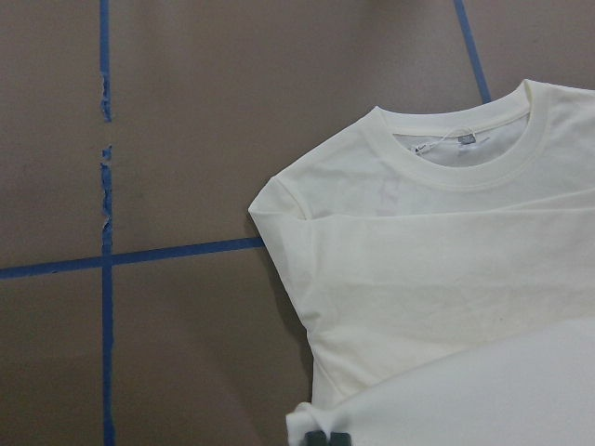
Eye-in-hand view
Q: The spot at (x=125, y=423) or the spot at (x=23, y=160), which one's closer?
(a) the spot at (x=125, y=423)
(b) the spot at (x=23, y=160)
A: a
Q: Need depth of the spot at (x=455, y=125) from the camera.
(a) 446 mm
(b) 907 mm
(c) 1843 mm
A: a
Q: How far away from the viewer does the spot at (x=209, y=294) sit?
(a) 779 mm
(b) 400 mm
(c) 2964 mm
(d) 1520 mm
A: b
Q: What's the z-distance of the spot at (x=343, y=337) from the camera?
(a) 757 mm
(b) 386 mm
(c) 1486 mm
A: b
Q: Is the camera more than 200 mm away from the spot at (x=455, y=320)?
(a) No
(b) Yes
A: b
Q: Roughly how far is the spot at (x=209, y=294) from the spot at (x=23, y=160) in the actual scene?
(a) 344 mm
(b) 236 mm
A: b
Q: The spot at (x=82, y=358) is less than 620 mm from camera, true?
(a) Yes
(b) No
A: a
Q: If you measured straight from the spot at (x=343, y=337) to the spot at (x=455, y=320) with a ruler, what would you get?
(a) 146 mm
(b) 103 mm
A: b
